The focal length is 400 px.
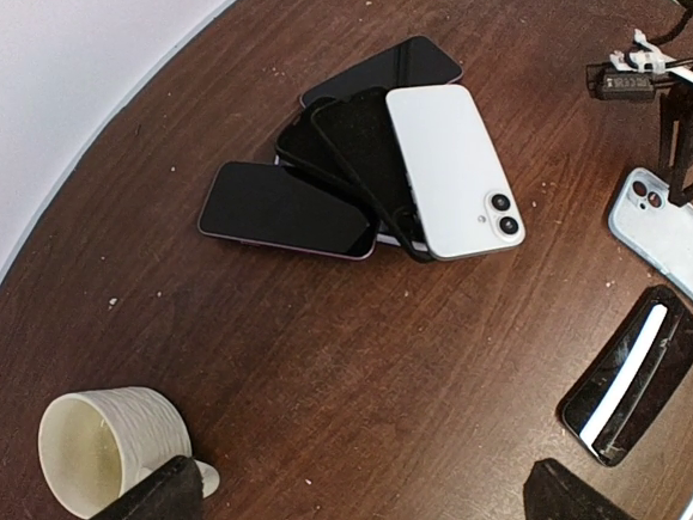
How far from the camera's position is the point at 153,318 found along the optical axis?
0.322 m

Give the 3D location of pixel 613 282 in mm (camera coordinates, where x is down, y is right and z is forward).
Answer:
(16, 216, 277)

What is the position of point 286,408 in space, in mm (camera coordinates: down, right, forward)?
(111, -46, 286)

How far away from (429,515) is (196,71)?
484mm

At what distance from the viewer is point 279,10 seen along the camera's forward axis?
412 mm

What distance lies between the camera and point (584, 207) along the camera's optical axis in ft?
0.976

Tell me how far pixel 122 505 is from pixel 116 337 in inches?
12.05

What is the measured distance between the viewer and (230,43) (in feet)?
1.330

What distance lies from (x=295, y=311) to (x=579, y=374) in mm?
226

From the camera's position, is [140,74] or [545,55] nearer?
[545,55]

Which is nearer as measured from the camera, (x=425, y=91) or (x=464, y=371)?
(x=464, y=371)

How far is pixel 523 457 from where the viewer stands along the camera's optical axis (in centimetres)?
25.1

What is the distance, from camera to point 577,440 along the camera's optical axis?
0.247 m

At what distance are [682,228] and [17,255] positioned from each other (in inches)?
27.68

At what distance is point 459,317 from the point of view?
28.8 cm

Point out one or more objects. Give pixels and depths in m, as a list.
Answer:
- ribbed white mug [104,447]: 0.283 m
- black phone [633,375]: 0.248 m
- white phone [451,172]: 0.272 m
- light blue phone case [675,236]: 0.275 m

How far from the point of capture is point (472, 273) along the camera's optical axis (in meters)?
0.296

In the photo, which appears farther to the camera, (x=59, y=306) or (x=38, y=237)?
(x=38, y=237)
